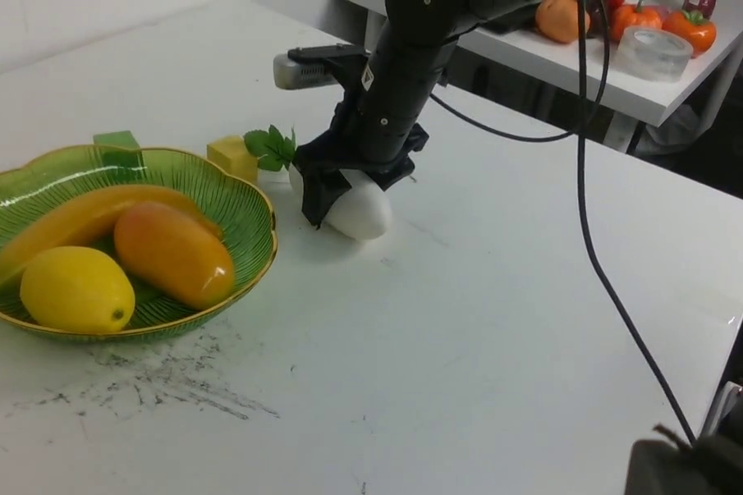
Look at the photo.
[request] Give the depth of the banana relative to the camera. (in mm) Just the number.
[reply] 588
[request] Quick check: the mango at 172,253 wider than 100 mm? Reply YES or NO.
[reply] NO.
[request] How long is the mango at 172,253 at its longest point in mm? Just the number.
[reply] 104
